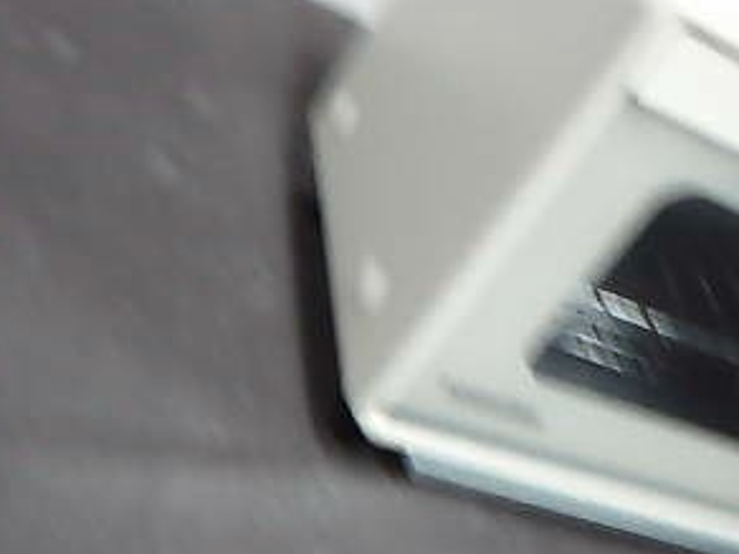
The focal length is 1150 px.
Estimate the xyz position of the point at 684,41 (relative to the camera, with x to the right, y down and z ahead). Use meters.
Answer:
(0.084, -0.063, 0.306)

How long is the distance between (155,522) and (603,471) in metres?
0.167

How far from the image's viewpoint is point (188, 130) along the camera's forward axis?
1.783 ft

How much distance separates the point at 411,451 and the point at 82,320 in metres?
0.121

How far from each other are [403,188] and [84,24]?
23.2cm

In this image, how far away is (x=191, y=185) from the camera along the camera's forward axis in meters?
0.509

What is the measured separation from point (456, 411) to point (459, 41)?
12.9 cm

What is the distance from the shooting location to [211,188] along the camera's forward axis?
51.4cm

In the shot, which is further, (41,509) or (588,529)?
(588,529)

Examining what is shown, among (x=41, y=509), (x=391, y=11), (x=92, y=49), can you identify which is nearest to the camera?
(x=41, y=509)

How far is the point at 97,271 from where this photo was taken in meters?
0.434

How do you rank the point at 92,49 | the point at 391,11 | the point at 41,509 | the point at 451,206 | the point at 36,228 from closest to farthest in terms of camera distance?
the point at 41,509 → the point at 451,206 → the point at 36,228 → the point at 391,11 → the point at 92,49

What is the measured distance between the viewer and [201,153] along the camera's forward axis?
533mm

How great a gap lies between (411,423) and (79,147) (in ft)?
0.624

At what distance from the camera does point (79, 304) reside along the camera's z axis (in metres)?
0.415

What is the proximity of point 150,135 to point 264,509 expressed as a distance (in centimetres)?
20.7

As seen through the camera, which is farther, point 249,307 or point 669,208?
point 249,307

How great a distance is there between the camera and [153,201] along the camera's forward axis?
48.6cm

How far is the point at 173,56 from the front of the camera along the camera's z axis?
0.591 m

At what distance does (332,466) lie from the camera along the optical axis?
41.1cm

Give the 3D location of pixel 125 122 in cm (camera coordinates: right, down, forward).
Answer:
(-10.4, -6.6, 52.1)

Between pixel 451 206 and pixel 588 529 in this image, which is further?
pixel 588 529

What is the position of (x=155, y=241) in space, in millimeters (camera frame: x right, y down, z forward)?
(-82, -13, 465)
